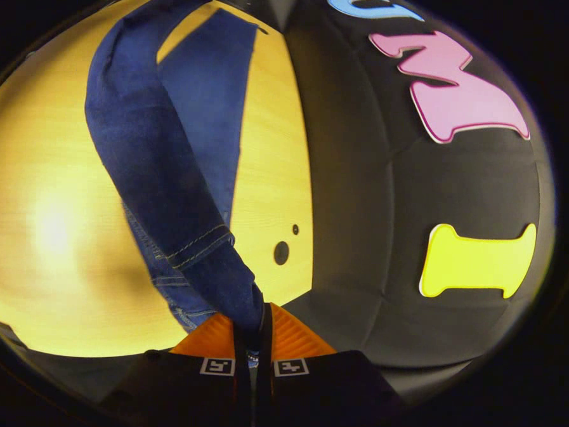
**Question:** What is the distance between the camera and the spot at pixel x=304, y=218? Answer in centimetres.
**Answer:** Maybe 51.6 centimetres.

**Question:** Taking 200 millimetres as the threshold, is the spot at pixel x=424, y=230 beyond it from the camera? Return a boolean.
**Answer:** True

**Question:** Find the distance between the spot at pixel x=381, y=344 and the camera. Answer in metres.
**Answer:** 0.384 metres or so.

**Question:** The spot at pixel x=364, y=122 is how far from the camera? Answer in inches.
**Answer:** Roughly 17.2 inches from the viewpoint.

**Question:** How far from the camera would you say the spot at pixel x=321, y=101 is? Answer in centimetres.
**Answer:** Depth: 49.5 centimetres.

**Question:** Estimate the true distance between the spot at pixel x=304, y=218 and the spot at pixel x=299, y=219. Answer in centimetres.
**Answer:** Roughly 2.3 centimetres.

